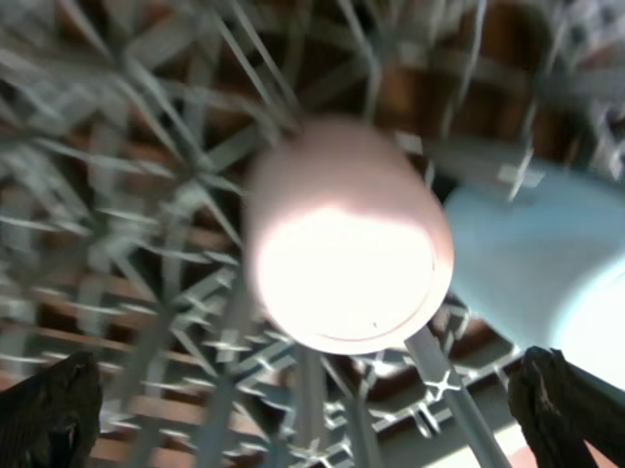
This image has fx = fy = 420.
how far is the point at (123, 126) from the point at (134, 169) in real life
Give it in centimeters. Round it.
About 2 cm.
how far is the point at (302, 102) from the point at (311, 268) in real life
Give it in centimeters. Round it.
About 10 cm.
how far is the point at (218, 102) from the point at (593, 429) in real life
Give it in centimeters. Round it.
About 17 cm.
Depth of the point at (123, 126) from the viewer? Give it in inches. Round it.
Depth: 8 in.
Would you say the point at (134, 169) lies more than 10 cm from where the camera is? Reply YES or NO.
YES
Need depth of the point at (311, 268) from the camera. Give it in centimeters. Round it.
Somewhere near 12 cm.
